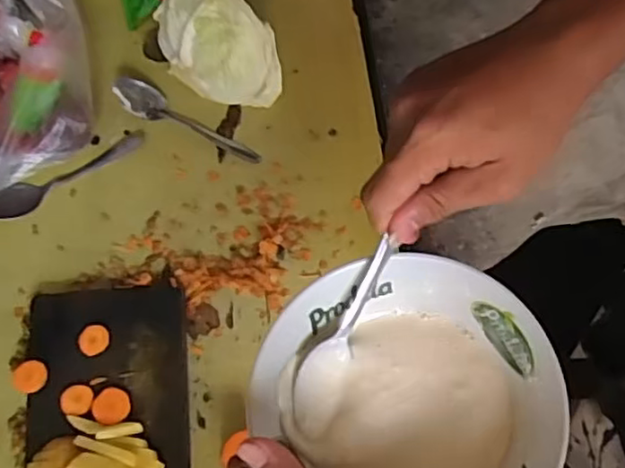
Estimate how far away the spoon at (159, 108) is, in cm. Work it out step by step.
Opposite edges: (112, 85), (261, 159)
Physical span across the line of sight ≈ 17.5 cm
Span in the image = √((261 - 112)² + (159 - 85)²) = 166 px
Focal length ≈ 640 px
Distance = focal length · physical span / span in the image = 640 · 17.5 / 166 = 67.5 cm
